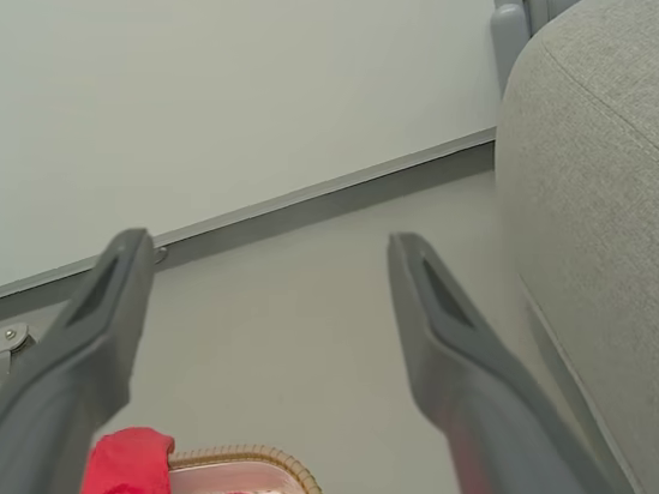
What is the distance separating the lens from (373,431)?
62.2cm

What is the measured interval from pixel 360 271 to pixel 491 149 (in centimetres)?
27.9

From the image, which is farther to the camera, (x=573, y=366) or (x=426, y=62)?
(x=426, y=62)

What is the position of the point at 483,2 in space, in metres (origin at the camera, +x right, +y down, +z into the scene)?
(0.178, -0.284, 0.693)

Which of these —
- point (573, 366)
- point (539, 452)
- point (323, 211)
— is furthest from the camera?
point (323, 211)

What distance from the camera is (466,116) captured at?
0.79 meters

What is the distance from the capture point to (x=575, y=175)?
1.233 feet

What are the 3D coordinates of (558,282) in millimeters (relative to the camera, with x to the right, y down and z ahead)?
(155, 23, 431)

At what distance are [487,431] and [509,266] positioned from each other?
677 millimetres

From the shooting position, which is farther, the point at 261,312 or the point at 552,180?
the point at 261,312

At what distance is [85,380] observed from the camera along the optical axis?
0.263ft

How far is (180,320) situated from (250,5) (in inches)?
17.08

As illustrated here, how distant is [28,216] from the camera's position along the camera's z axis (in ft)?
2.61

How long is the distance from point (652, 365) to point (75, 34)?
2.102ft

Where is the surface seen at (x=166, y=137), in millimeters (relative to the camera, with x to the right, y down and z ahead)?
(-214, -144, 747)

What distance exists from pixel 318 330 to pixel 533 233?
34.4 cm

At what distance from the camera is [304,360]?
0.71 metres

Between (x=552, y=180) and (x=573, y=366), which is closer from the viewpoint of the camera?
(x=552, y=180)

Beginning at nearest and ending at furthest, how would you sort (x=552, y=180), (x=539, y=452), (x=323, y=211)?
1. (x=539, y=452)
2. (x=552, y=180)
3. (x=323, y=211)

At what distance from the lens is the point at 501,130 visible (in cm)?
50.2

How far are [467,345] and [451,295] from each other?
0.034 feet

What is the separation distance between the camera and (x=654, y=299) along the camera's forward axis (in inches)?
12.29

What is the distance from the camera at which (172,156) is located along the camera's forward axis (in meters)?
0.77
